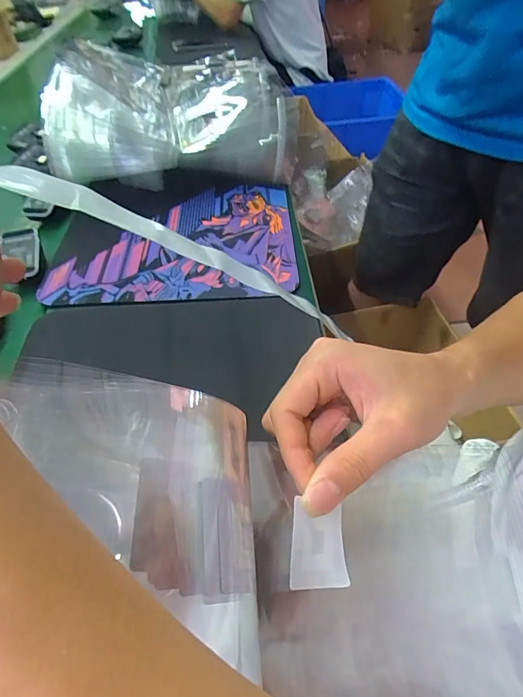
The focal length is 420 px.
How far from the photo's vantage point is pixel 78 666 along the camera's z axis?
0.272 feet

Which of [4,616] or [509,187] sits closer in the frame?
[4,616]

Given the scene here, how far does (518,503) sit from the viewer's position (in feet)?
1.053

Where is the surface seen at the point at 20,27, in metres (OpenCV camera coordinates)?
(-0.948, -1.261, 1.608)

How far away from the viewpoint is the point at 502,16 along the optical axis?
19.27 inches

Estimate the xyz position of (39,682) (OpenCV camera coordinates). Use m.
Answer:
(-0.041, 0.062, 0.078)

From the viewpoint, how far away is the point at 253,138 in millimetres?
570

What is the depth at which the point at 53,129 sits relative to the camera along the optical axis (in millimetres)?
542

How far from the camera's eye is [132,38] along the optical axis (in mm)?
1352

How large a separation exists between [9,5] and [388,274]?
1.750 meters

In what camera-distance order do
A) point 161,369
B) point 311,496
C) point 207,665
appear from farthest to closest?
point 161,369, point 311,496, point 207,665

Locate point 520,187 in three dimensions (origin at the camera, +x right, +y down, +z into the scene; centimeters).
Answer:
(34.9, -21.7, 56.4)

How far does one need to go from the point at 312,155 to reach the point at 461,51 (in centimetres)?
46.1

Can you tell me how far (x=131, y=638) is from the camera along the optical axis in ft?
0.305

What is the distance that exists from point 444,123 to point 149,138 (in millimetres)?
418

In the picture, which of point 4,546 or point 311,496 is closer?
point 4,546

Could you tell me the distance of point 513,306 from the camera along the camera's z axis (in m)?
0.366

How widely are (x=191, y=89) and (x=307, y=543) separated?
787mm

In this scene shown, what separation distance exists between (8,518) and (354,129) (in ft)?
4.397

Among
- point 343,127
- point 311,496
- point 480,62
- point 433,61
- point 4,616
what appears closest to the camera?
point 4,616

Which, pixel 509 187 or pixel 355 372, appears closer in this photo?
pixel 355 372

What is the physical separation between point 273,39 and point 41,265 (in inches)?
57.11

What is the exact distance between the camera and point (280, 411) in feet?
0.737
